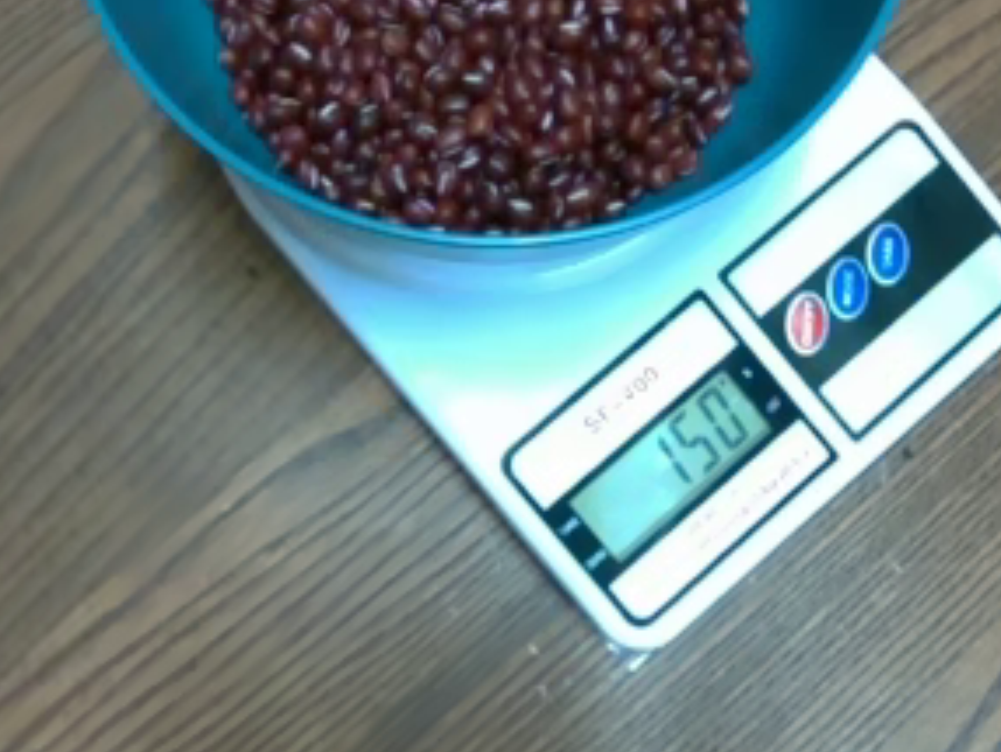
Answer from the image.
- If we cropped this photo down to only its right half, would the display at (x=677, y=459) still be in it? Answer in JSON.
- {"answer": "yes"}
- Swinging the camera to the right, is the display lost from view earlier or later than the middle of the current shot? Answer in JSON.
- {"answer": "later"}
